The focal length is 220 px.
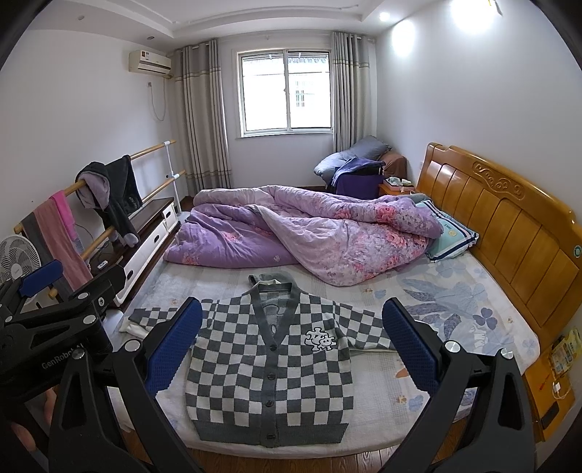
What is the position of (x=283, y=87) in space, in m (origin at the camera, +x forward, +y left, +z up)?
(2.739, 0.075, 2.173)

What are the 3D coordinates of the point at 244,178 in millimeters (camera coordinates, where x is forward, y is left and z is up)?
(3281, 675, 873)

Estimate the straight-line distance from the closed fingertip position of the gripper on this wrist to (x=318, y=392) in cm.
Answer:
62.5

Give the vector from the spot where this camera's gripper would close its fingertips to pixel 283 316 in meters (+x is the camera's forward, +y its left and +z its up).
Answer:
(0.716, 0.021, -0.279)

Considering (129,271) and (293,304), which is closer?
(293,304)

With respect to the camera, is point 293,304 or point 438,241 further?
point 438,241

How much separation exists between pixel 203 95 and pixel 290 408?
11.562 ft

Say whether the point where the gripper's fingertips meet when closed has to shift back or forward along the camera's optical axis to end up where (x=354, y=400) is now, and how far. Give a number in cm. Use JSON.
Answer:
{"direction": "forward", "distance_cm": 41.4}

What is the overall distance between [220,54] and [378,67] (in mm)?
2296

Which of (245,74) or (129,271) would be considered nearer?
(129,271)

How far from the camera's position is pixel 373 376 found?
606mm

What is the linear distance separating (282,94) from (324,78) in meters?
0.67

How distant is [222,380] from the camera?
59.6cm

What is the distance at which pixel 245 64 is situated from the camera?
99.93 inches

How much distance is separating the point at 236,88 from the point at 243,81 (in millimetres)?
177

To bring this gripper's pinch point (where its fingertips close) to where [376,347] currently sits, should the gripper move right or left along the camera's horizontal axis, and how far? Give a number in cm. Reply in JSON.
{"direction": "right", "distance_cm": 31.3}

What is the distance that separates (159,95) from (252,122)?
151.1 centimetres

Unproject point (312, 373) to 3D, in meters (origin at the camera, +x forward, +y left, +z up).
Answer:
(0.628, -0.078, -0.445)

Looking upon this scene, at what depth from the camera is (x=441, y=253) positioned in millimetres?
1099

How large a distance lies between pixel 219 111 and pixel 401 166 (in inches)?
100.03

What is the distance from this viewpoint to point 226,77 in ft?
8.39

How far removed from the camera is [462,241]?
1.08 meters

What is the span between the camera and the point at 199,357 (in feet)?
2.19

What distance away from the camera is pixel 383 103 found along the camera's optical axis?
8.246ft

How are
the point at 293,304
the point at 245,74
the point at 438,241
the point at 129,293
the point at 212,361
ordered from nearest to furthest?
the point at 212,361 → the point at 293,304 → the point at 438,241 → the point at 129,293 → the point at 245,74

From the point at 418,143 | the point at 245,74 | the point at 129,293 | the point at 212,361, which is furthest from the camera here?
the point at 245,74

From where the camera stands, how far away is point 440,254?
1.10m
